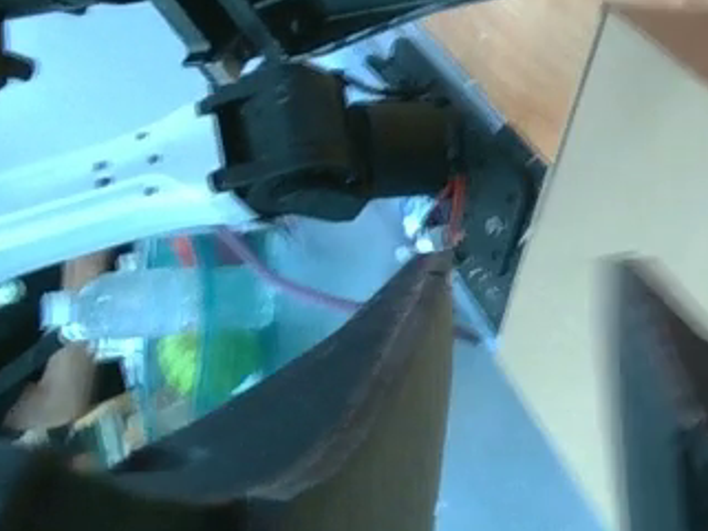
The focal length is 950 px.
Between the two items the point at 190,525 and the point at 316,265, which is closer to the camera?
the point at 190,525

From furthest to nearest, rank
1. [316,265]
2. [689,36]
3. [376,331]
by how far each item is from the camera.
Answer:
[316,265]
[689,36]
[376,331]

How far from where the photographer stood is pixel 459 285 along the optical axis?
24.64 inches

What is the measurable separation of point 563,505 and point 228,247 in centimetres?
55.2

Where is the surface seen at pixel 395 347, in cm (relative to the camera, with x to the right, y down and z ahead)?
(0.5, 0.8, 10.3)

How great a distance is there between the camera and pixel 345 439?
0.078 m

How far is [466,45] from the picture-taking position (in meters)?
0.598

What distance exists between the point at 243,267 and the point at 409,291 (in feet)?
2.945

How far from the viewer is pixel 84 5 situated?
0.334 meters

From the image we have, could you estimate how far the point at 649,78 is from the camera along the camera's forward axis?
0.339 meters

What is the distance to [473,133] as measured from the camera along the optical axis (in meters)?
0.580

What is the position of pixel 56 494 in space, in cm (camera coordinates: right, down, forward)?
(-1.0, 0.8, 3.7)

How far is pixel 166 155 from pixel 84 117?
33.8cm

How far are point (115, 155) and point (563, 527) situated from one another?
1.078ft

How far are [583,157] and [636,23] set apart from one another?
61 mm

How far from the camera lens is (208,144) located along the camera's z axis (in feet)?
1.802

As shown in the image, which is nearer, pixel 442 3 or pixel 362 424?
pixel 362 424

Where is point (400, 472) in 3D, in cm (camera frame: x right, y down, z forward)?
(0.5, 1.9, 8.9)

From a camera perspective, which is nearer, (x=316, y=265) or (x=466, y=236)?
(x=466, y=236)

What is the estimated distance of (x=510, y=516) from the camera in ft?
1.969

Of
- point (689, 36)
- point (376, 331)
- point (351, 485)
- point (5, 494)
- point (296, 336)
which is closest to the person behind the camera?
point (5, 494)

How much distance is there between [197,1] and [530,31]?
27.9 cm

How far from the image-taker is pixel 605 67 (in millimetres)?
363
